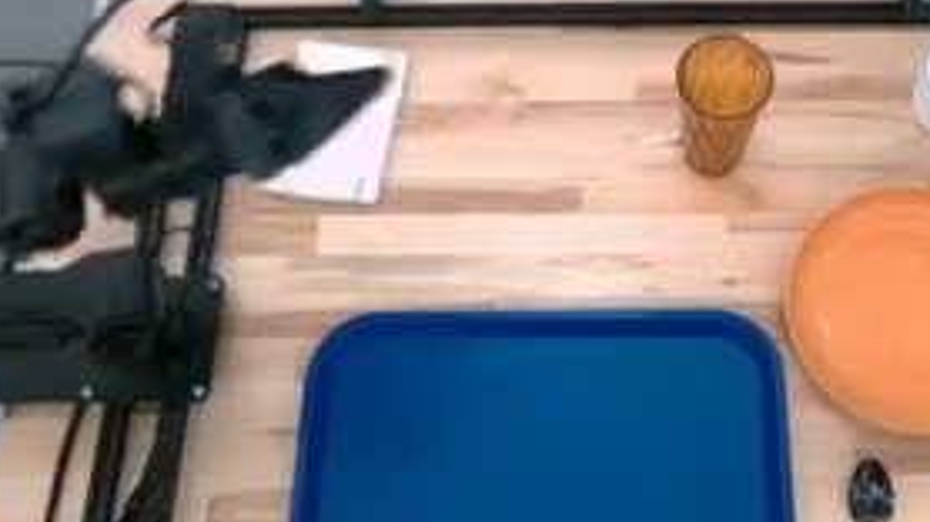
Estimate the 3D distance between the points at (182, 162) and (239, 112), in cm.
9.3
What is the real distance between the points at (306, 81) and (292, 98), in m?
0.082
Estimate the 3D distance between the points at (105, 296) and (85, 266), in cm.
3.1
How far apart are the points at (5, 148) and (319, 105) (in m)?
0.220
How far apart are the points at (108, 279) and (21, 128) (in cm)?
28.2
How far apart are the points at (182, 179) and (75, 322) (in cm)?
25.7
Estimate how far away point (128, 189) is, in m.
0.715
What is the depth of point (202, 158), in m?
0.718
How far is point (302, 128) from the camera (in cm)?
70.9
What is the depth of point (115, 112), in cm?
65.8
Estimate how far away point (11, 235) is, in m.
0.723
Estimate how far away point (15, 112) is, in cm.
64.7
